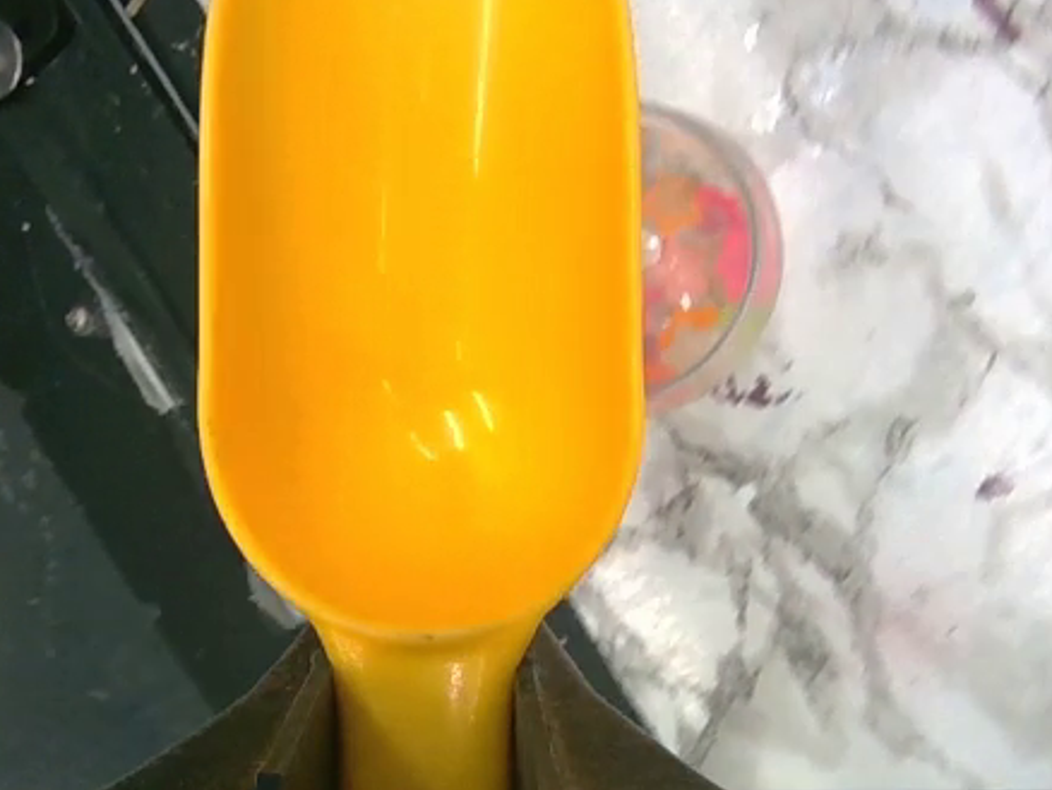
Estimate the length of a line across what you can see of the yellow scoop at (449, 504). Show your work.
Real size ≈ 5.3 cm
Endpoints: (219, 504), (623, 504)
Size in pixels = 623 - 219 = 404 px
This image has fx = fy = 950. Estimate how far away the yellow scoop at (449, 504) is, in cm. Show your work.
Depth = focal length × real size / size in pixels = 950 × 5.3 / 404 = 12.5 cm
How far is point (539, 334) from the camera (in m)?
0.132
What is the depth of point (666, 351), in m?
0.314
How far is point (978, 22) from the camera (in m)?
0.275
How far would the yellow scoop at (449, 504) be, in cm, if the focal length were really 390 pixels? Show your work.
Depth = focal length × real size / size in pixels = 390 × 5.3 / 404 = 5.1 cm
